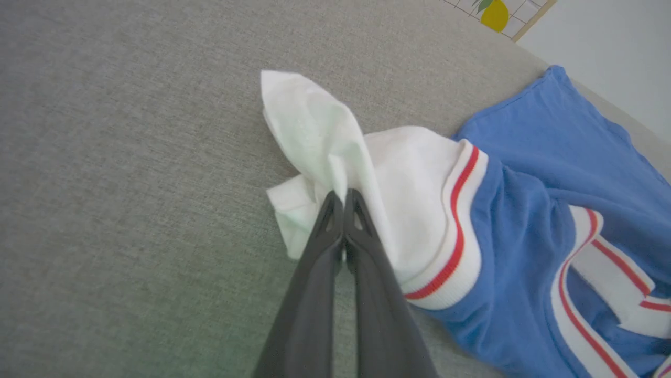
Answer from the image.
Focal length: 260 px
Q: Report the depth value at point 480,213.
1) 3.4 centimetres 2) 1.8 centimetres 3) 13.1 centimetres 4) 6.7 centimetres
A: 3
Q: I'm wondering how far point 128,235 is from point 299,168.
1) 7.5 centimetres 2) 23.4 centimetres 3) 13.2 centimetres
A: 1
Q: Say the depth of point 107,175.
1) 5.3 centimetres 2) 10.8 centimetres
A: 2
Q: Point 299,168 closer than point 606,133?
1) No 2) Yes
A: 2
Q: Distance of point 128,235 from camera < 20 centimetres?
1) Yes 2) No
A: 1
